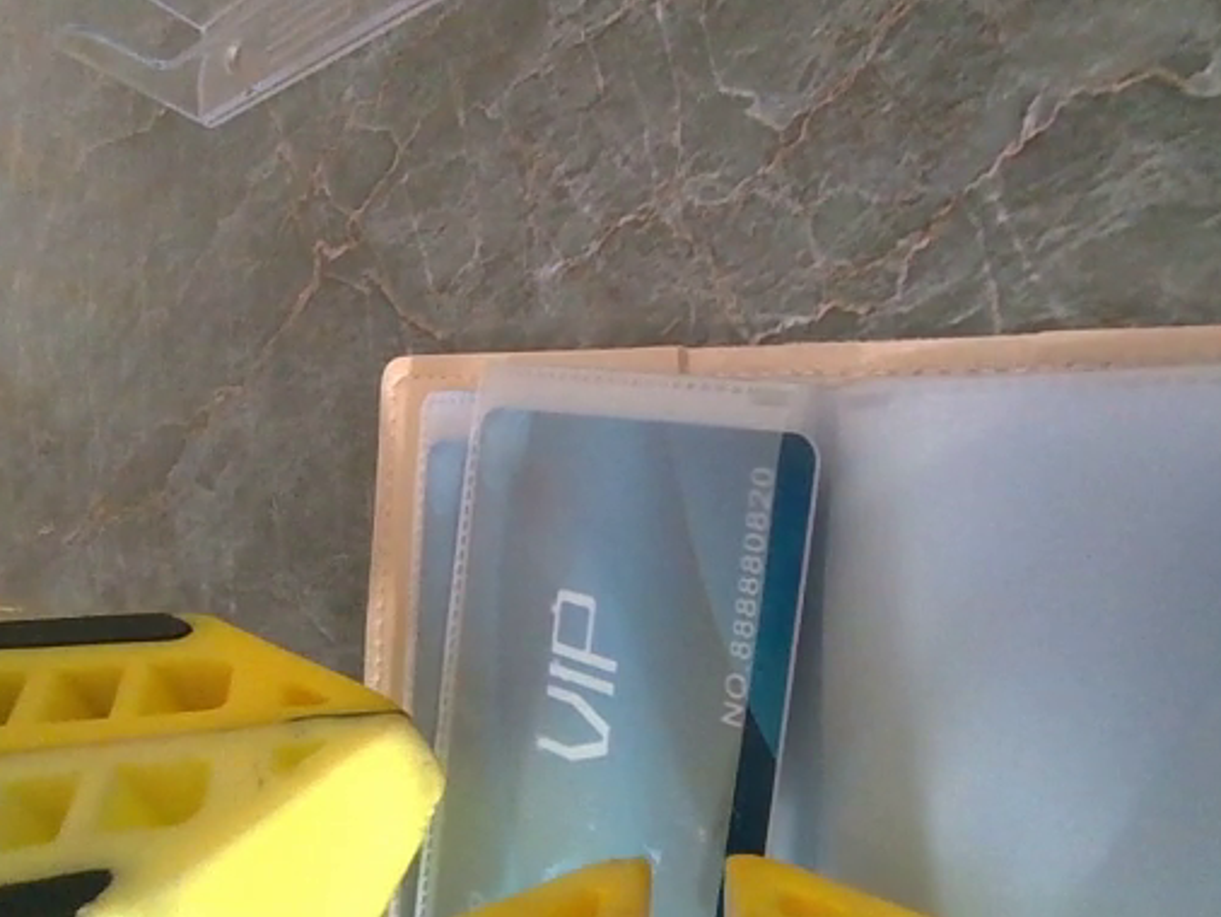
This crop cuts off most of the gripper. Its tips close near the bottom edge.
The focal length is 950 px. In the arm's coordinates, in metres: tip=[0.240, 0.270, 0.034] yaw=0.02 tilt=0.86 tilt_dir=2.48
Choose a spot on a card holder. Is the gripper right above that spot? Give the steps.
Card holder: at (1120, 713)
Spot straight below the gripper: (797, 863)
Error right in the picture ≈ 0.035 m
Error up in the picture ≈ 0.020 m
Picture right, in the arm's axes = (cos(yaw), sin(yaw)) = (cos(0.02), sin(0.02)) = (1.000, 0.020)
Picture up, in the arm's axes = (-sin(yaw), cos(yaw)) = (-0.020, 1.000)
Move = error right × picture right + error up × picture up = 0.035 × (1.000, 0.020) + 0.020 × (-0.020, 1.000) = (0.035, 0.021) m
Goal = tip + move = (0.240, 0.270) + (0.035, 0.021) = (0.275, 0.291) m
Distance to move = √(0.035² + 0.021²) = 0.041 m
Lined up (within 0.02 m)? 0.041 ≥ 0.02, so no
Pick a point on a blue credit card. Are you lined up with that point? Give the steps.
Blue credit card: at (626, 616)
Spot straight below the gripper: (797, 863)
Error right in the picture ≈ -0.020 m
Error up in the picture ≈ 0.028 m
Picture right, in the arm's axes = (cos(yaw), sin(yaw)) = (cos(0.02), sin(0.02)) = (1.000, 0.020)
Picture up, in the arm's axes = (-sin(yaw), cos(yaw)) = (-0.020, 1.000)
Move = error right × picture right + error up × picture up = -0.020 × (1.000, 0.020) + 0.028 × (-0.020, 1.000) = (-0.021, 0.028) m
Goal = tip + move = (0.240, 0.270) + (-0.021, 0.028) = (0.219, 0.298) m
Distance to move = √((-0.021)² + 0.028²) = 0.035 m
Lined up (within 0.02 m)? 0.035 ≥ 0.02, so no
